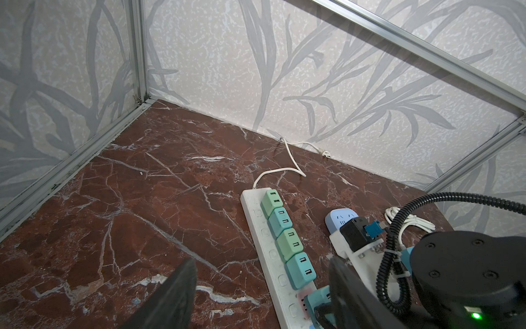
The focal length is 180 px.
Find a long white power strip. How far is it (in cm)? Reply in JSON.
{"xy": [287, 298], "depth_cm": 30.4}
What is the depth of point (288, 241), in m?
0.324
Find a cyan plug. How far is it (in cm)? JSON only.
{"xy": [338, 216], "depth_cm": 47.3}
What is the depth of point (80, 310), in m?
0.240
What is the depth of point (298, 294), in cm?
31.3
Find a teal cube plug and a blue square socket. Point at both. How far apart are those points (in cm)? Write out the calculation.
Teal cube plug: at (298, 266), depth ~ 29.9 cm
Blue square socket: at (280, 222), depth ~ 34.6 cm
Gap in the image plane ~ 5.9 cm
Depth gap = 34.6 - 29.9 = 4.7 cm
Distance = sqrt(gap in the image plane**2 + depth gap**2) = sqrt(5.9**2 + 4.7**2) = 7.5 cm
